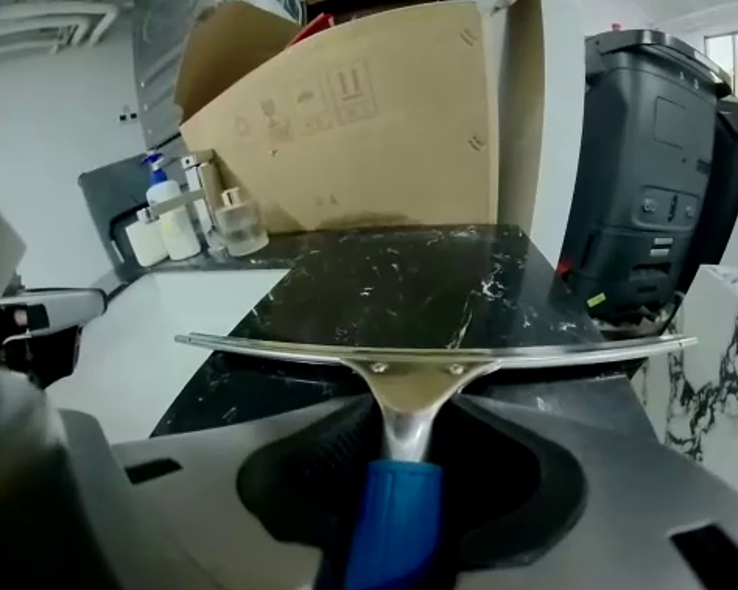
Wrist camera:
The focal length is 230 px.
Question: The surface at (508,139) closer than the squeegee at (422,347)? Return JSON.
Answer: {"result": false}

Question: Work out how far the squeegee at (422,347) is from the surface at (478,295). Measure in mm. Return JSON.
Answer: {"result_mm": 66}

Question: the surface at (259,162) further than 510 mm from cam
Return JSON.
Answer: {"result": false}

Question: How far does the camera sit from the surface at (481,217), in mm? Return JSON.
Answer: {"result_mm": 314}

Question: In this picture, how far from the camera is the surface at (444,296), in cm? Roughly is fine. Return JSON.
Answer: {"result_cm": 18}

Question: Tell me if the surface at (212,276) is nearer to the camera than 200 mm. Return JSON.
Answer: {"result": false}

